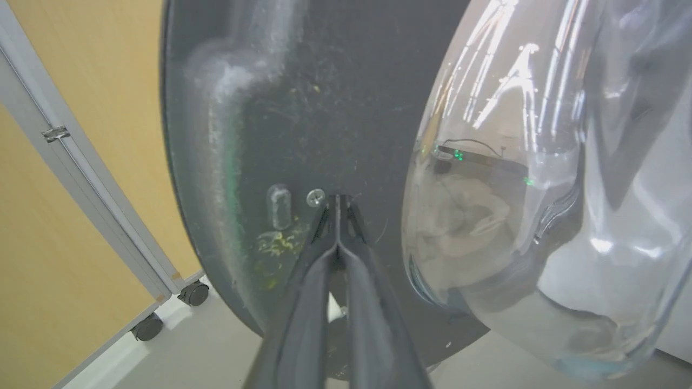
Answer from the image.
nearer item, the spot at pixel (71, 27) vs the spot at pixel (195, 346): spot at pixel (71, 27)
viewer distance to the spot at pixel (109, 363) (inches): 24.2
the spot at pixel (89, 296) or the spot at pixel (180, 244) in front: spot at pixel (89, 296)
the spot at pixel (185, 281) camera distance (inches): 28.6
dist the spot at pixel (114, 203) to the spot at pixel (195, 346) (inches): 15.1
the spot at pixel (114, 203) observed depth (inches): 21.6
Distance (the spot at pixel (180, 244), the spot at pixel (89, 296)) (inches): 8.2
